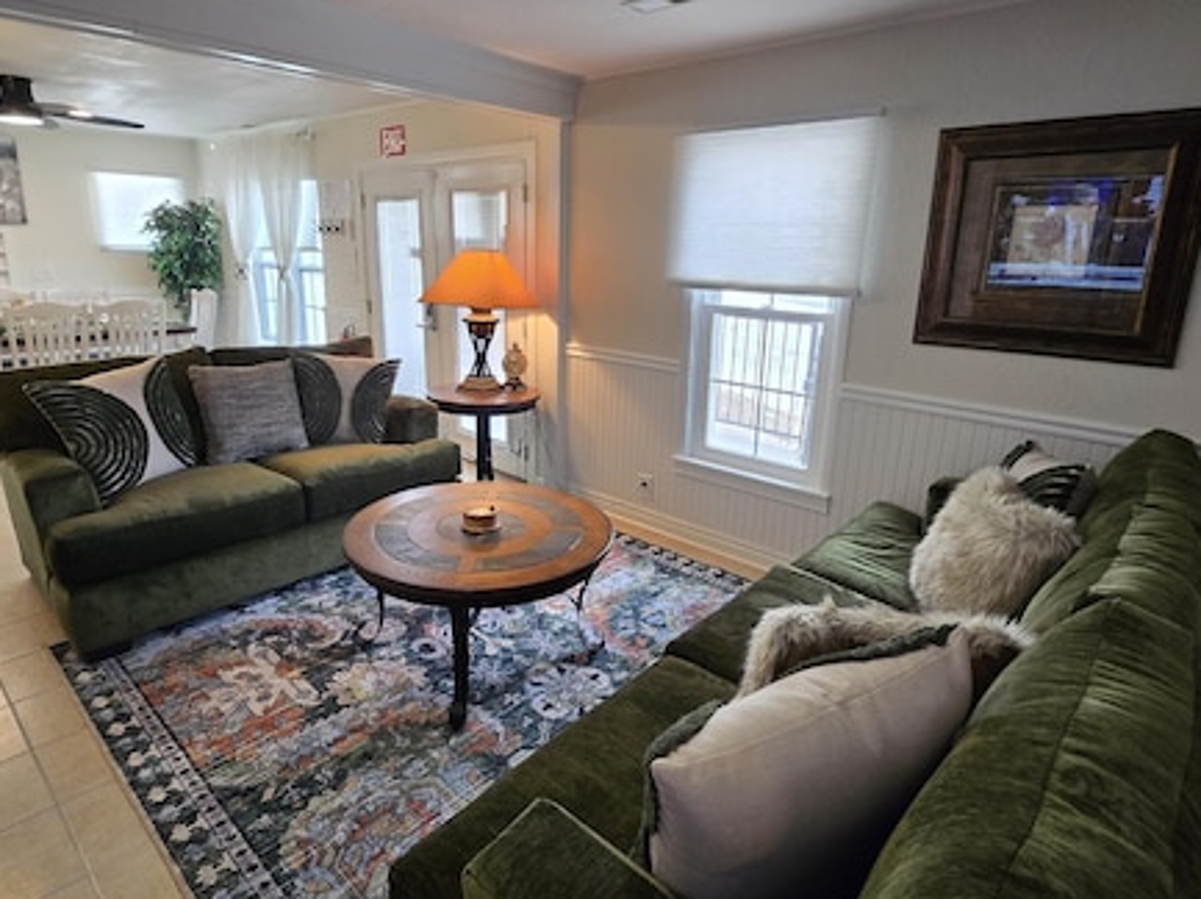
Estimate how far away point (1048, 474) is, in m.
1.990
